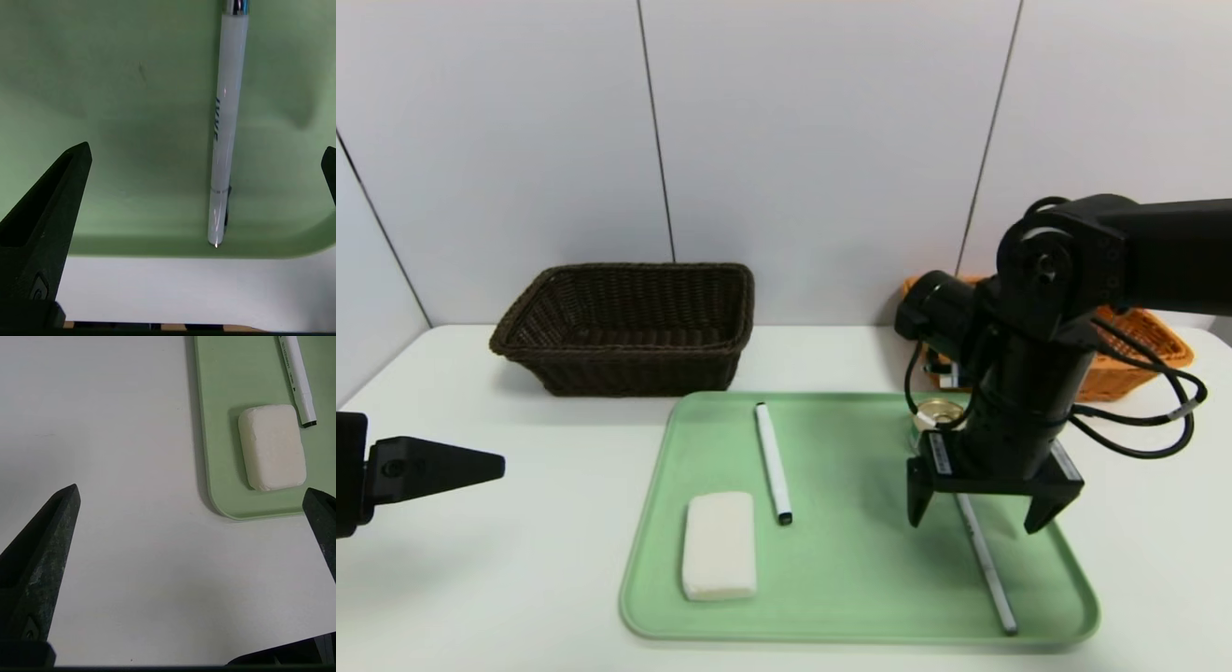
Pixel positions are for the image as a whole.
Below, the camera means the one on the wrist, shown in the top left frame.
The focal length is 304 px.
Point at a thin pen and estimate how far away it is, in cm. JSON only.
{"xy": [223, 139], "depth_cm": 14.0}
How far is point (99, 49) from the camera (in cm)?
11.6
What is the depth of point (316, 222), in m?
0.18
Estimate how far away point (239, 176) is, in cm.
15.7
